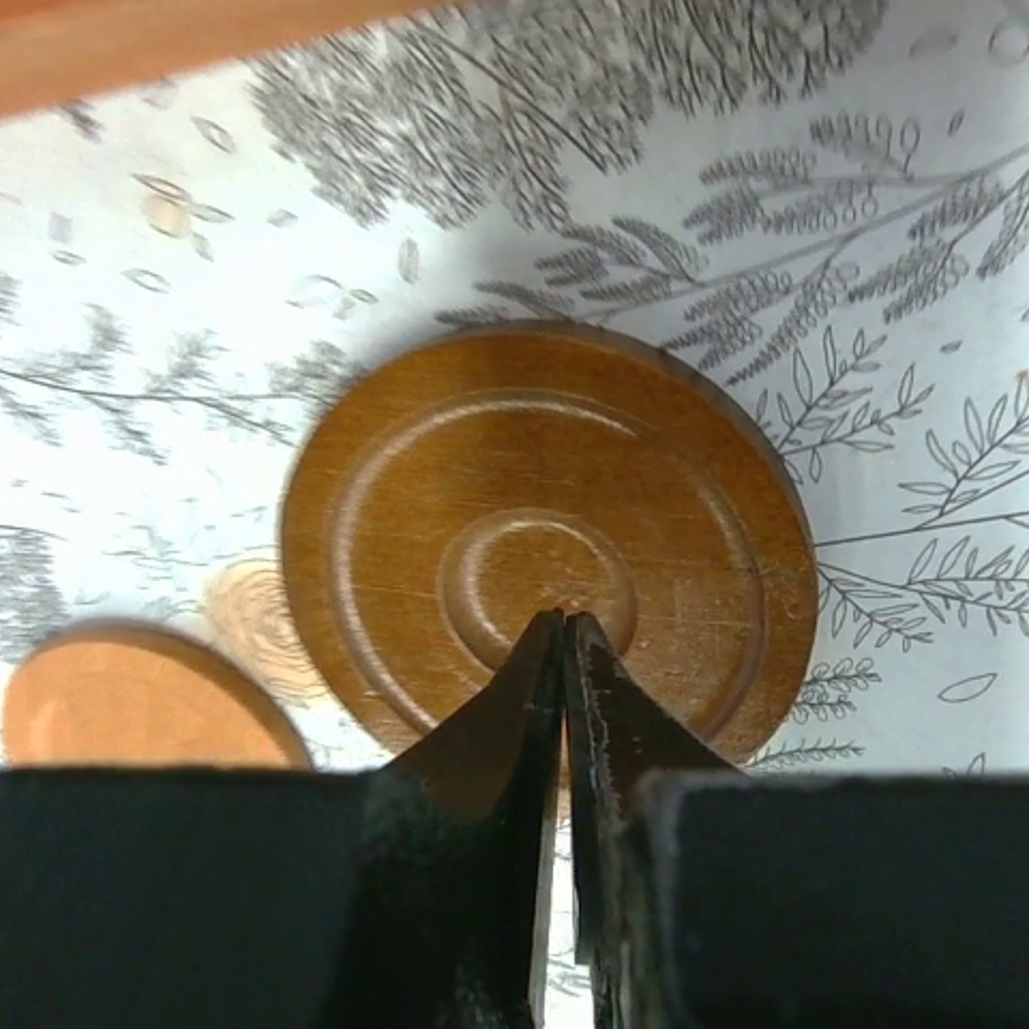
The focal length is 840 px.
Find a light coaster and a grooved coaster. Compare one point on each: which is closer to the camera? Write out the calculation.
Light coaster: pixel (133, 693), depth ≈ 20.7 cm
Grooved coaster: pixel (552, 494), depth ≈ 15.8 cm
Compare the depths: 15.8 < 20.7
Closer: grooved coaster
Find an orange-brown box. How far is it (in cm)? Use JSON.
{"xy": [69, 43], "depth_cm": 11.3}
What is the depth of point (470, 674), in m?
0.180
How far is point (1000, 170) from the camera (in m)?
0.129
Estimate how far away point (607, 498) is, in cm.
15.6
